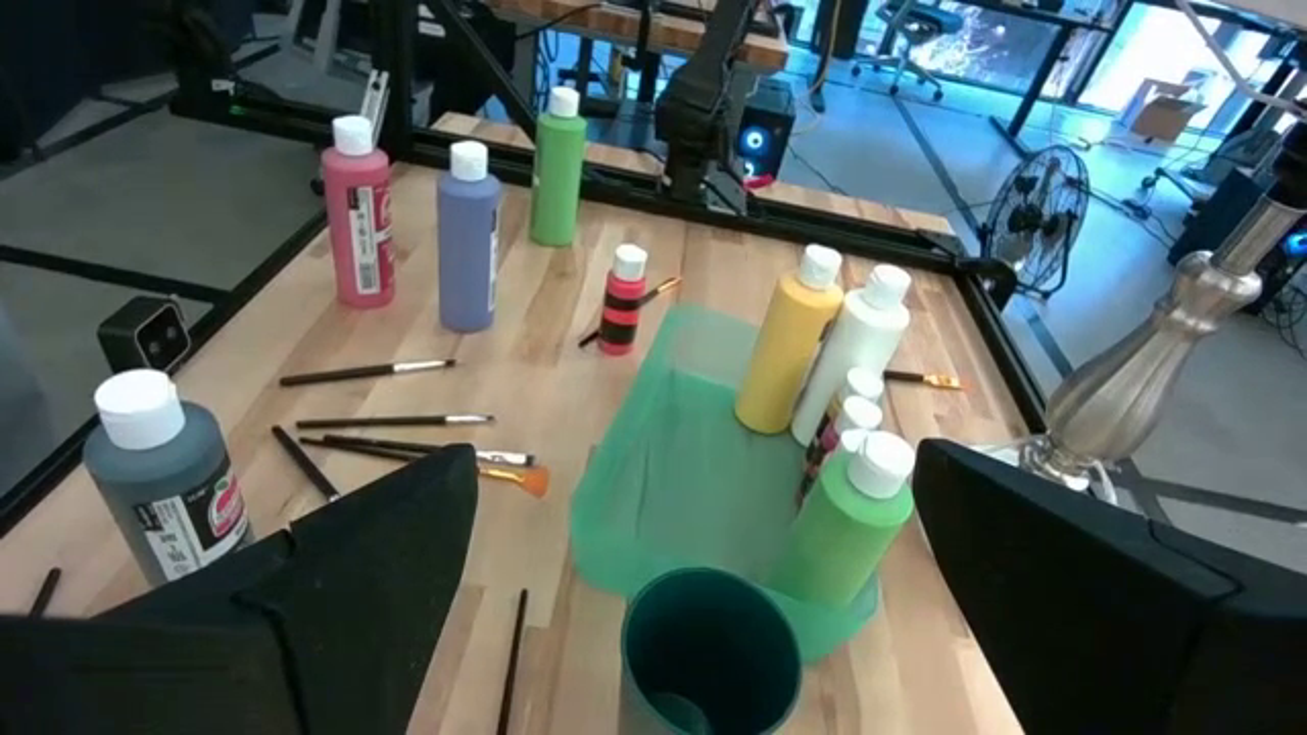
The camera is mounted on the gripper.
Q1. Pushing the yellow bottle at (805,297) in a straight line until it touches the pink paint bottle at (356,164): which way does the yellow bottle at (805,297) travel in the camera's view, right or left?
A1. Left.

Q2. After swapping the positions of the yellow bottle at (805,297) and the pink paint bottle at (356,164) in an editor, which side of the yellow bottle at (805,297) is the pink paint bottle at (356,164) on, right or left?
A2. Right.

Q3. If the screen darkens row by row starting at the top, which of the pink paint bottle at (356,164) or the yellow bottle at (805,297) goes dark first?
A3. The pink paint bottle.

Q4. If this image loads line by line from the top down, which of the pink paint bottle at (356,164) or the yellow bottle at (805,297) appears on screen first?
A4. The pink paint bottle.

